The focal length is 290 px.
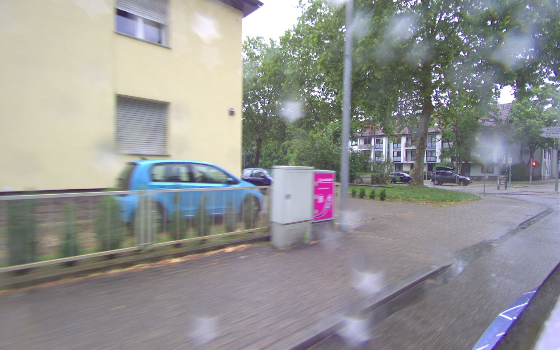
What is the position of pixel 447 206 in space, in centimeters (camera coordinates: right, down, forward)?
(638, 123, 1078)

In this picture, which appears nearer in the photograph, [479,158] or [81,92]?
[81,92]

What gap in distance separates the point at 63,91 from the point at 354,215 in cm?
796

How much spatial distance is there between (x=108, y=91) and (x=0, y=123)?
2.20 m

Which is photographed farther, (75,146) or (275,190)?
(75,146)

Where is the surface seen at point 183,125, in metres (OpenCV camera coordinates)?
(-2.79, -1.33, 8.67)

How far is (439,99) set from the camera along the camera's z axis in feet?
69.0

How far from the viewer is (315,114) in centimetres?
2947

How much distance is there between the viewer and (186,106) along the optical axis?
8.76m

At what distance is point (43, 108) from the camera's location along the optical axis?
646 centimetres

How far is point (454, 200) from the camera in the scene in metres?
12.6

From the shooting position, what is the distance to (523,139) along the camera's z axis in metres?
45.8

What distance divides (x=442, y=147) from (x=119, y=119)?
5078 centimetres

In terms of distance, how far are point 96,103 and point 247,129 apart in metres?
30.5

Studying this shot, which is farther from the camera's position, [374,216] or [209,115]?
[209,115]

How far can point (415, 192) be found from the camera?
14467 millimetres

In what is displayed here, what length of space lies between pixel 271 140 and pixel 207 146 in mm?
38123

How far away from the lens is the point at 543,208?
1127 centimetres

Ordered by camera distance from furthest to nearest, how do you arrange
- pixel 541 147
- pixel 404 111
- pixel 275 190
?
pixel 541 147 > pixel 404 111 > pixel 275 190

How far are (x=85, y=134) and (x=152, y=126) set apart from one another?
1755 mm

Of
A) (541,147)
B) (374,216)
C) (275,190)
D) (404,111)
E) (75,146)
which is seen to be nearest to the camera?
(275,190)

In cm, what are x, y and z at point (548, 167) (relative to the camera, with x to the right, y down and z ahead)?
(4933, -70, 5248)

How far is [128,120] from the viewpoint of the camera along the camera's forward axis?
792 cm
